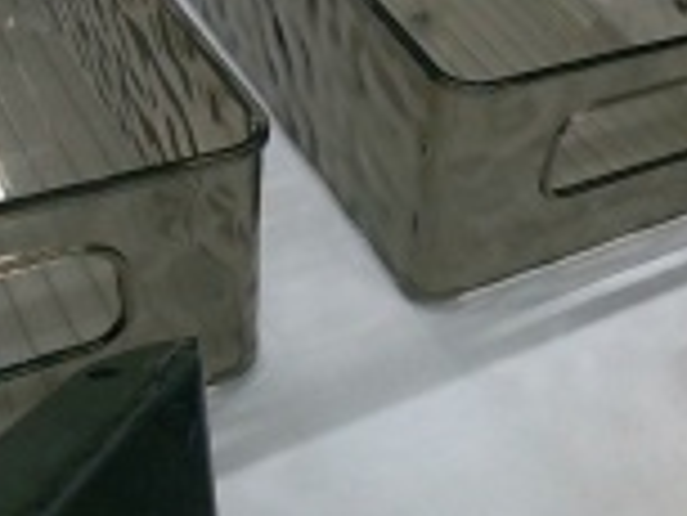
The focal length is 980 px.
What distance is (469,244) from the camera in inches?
10.48

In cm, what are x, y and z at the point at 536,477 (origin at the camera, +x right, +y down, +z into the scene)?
(4.8, 5.5, 23.8)

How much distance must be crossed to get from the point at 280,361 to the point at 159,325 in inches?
1.72

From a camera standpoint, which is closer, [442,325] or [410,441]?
[410,441]

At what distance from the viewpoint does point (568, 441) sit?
0.246 m

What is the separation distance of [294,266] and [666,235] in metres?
0.120

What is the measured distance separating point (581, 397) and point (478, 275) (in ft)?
0.152

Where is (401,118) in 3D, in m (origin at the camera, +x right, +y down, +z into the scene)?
(0.015, -0.035, 0.249)

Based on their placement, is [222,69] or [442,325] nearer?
[222,69]

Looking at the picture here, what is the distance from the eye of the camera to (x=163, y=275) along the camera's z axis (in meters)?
0.217

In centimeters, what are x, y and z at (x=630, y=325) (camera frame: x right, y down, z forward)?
(8.4, 2.0, 27.7)

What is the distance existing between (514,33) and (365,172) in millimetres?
132

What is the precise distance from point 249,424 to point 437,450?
0.047 meters

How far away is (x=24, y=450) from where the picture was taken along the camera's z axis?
7.9 centimetres

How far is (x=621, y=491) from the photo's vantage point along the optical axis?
0.236 metres

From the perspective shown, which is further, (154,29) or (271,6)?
(271,6)

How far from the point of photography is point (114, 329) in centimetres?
22.3

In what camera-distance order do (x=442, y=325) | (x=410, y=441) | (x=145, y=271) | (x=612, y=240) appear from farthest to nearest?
(x=612, y=240), (x=442, y=325), (x=410, y=441), (x=145, y=271)

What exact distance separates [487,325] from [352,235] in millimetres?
51

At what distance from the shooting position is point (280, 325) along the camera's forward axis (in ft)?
0.888

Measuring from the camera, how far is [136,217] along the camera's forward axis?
20.2 cm

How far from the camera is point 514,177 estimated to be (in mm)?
253

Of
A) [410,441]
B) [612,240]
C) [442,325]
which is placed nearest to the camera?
[410,441]
